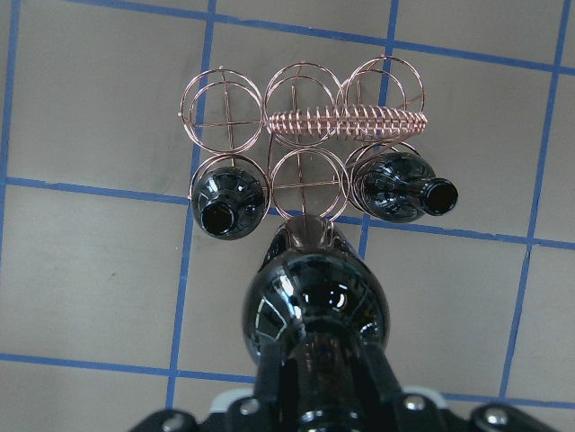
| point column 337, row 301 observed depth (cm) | 17.7 |
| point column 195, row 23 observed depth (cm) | 53.3 |
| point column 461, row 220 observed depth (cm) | 58.2 |
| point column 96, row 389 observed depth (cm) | 57.2 |
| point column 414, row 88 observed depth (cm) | 56.0 |
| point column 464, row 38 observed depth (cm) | 55.6 |
